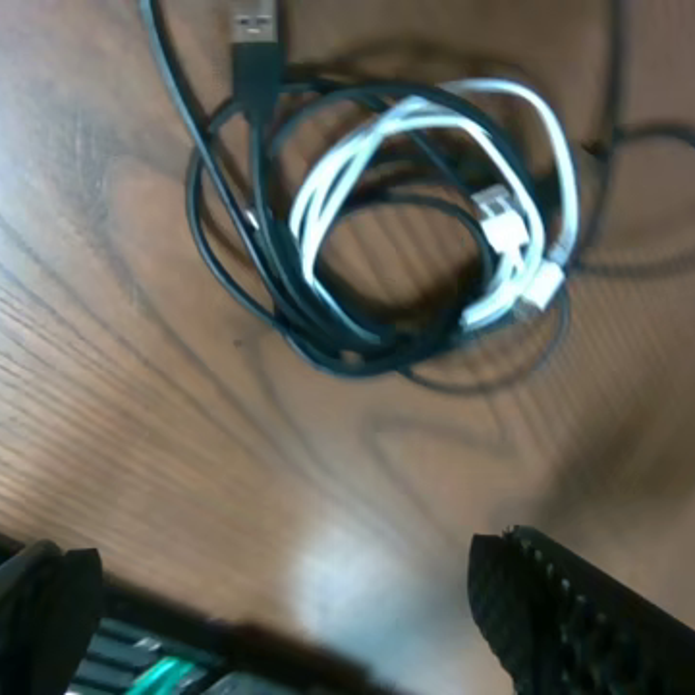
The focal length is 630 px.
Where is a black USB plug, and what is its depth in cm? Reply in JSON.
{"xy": [269, 70], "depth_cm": 20.2}
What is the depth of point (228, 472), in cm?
30.4
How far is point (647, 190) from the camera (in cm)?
27.6
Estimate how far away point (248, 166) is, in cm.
22.0
